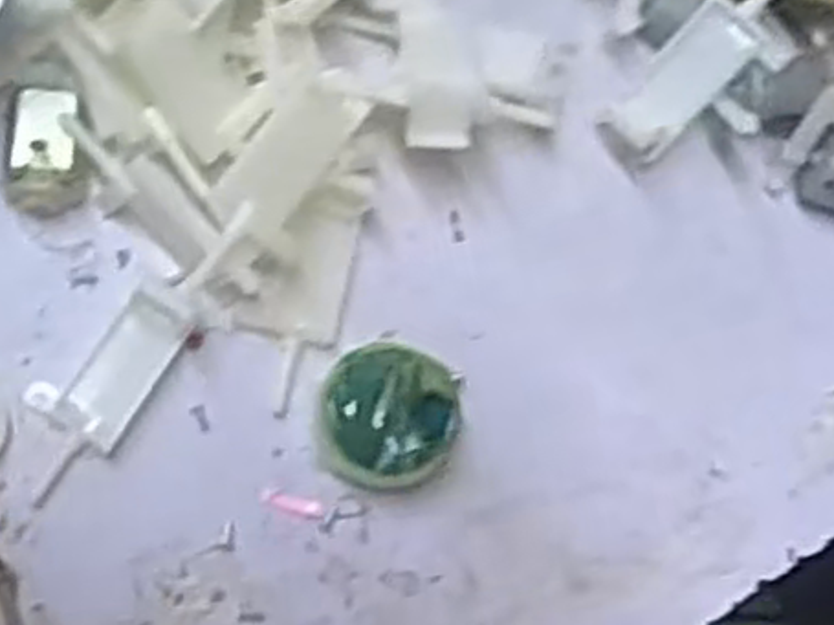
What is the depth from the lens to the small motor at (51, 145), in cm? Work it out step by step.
Edge pixels: (45, 87), (44, 219)
True span across the line of sight ≈ 3.1 cm
Span in pixels = √((45 - 44)² + (219 - 87)²) = 132 px
Focal length ≈ 1280 px
Distance from the camera = focal length · true span / span in pixels = 1280 · 3.1 / 132 = 30.1 cm
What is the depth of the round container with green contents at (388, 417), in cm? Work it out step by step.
Edge pixels: (388, 340), (388, 494)
True span across the line of sight ≈ 3.7 cm
Span in pixels = 494 - 340 = 154 px
Distance from the camera = focal length · true span / span in pixels = 1280 · 3.7 / 154 = 30.8 cm
